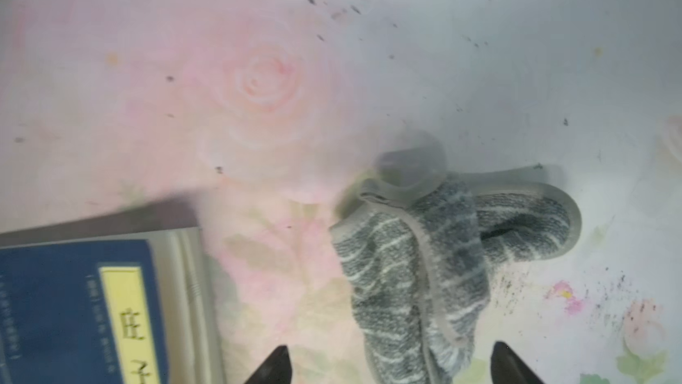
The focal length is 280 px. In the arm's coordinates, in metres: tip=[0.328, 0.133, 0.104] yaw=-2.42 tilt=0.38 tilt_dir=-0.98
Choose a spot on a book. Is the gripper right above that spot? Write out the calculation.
Book: at (105, 353)
Going straight down, the gripper lands at: (381, 268)
Error right in the image ≈ -0.162 m
Error up in the image ≈ -0.044 m
Image right, in the arm's axes = (cos(yaw), sin(yaw)) = (cos(-2.42), sin(-2.42)) = (-0.751, -0.661)
Image up, in the arm's axes = (-sin(yaw), cos(yaw)) = (0.661, -0.751)
Move = error right × image right + error up × image up = -0.162 × (-0.751, -0.661) + (-0.044) × (0.661, -0.751) = (0.093, 0.140) m
Target = tip + move = (0.328, 0.133) + (0.093, 0.140) = (0.421, 0.273) m
Distance to move = √(0.093² + 0.140²) = 0.168 m
Lined up (within 0.02 m)? 0.168 ≥ 0.02, so no
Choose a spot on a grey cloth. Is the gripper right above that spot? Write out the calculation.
Grey cloth: at (422, 245)
Going straight down, the gripper lands at: (381, 268)
Error right in the image ≈ 0.020 m
Error up in the image ≈ 0.020 m
Image right, in the arm's axes = (cos(yaw), sin(yaw)) = (cos(-2.42), sin(-2.42)) = (-0.751, -0.661)
Image up, in the arm's axes = (-sin(yaw), cos(yaw)) = (0.661, -0.751)
Move = error right × image right + error up × image up = 0.020 × (-0.751, -0.661) + 0.020 × (0.661, -0.751) = (-0.002, -0.028) m
Target = tip + move = (0.328, 0.133) + (-0.002, -0.028) = (0.326, 0.105) m
Distance to move = √((-0.002)² + (-0.028)²) = 0.028 m
Lined up (within 0.02 m)? 0.028 ≥ 0.02, so no
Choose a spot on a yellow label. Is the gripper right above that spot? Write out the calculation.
Yellow label: at (121, 278)
Going straight down, the gripper lands at: (381, 268)
Error right in the image ≈ -0.146 m
Error up in the image ≈ 0.001 m
Image right, in the arm's axes = (cos(yaw), sin(yaw)) = (cos(-2.42), sin(-2.42)) = (-0.751, -0.661)
Image up, in the arm's axes = (-sin(yaw), cos(yaw)) = (0.661, -0.751)
Move = error right × image right + error up × image up = -0.146 × (-0.751, -0.661) + 0.001 × (0.661, -0.751) = (0.110, 0.096) m
Target = tip + move = (0.328, 0.133) + (0.110, 0.096) = (0.438, 0.229) m
Distance to move = √(0.110² + 0.096²) = 0.146 m
Lined up (within 0.02 m)? 0.146 ≥ 0.02, so no
